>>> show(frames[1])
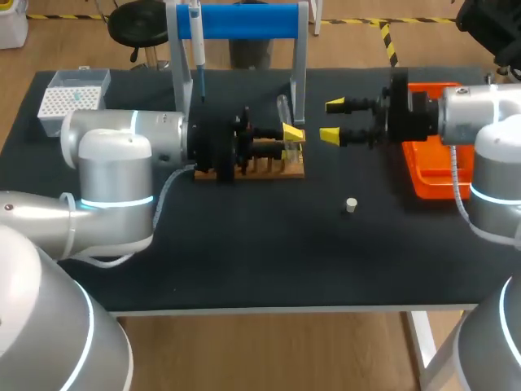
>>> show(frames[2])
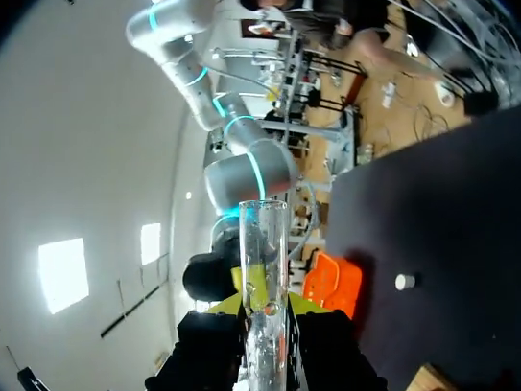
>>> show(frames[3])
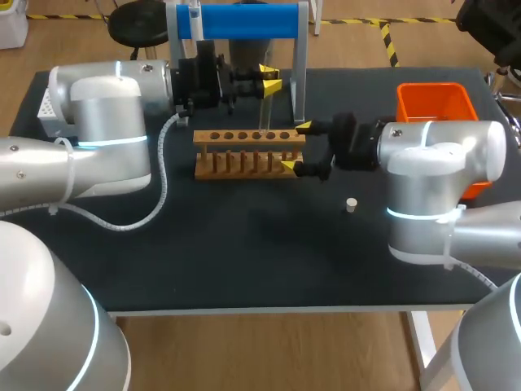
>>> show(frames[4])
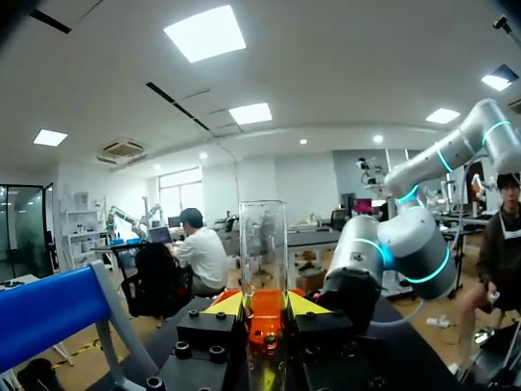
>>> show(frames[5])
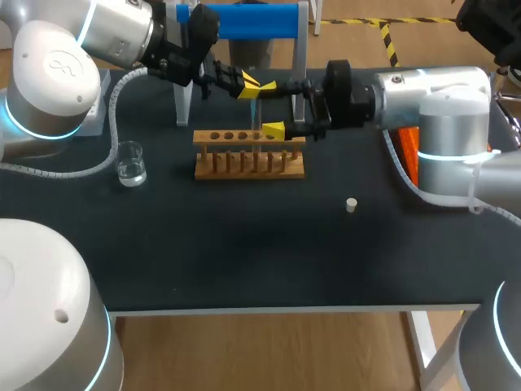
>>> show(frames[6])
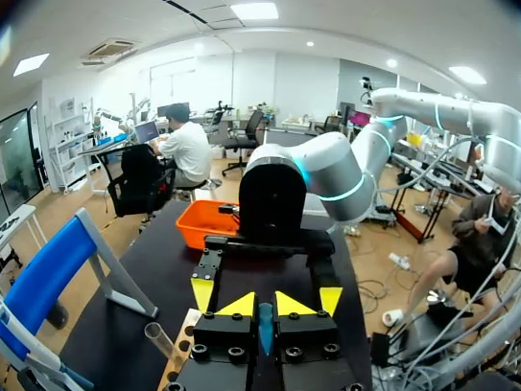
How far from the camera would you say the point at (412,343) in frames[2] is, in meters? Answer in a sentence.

Measured from the camera, the point at (412,343) in frames[2] is 0.17 m away.

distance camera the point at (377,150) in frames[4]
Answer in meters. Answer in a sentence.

The estimated depth of the point at (377,150) in frames[4] from the camera is 5.01 m.

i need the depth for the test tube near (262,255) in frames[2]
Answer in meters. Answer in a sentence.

In camera coordinates, the test tube near (262,255) in frames[2] has a depth of 0.09 m.

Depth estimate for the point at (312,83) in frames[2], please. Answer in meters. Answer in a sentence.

The point at (312,83) in frames[2] sits 3.82 m from the camera.

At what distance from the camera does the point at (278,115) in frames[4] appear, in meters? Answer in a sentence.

Seen from the camera, the point at (278,115) in frames[4] lies at a depth of 3.30 m.

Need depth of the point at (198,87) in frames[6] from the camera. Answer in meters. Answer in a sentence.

The point at (198,87) in frames[6] lies at roughly 4.71 m from the camera.

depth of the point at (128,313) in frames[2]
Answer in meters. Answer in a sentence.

The distance from the camera to the point at (128,313) in frames[2] is 2.00 m.

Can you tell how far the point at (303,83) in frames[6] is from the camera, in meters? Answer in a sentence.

The distance between the camera and the point at (303,83) in frames[6] comes out to 4.41 m.

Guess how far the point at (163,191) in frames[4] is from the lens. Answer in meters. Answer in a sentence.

From the lens, the point at (163,191) in frames[4] is about 5.60 m away.

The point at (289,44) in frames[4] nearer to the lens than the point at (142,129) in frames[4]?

yes

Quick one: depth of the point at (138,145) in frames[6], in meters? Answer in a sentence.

The point at (138,145) in frames[6] appears at a camera distance of 1.14 m.

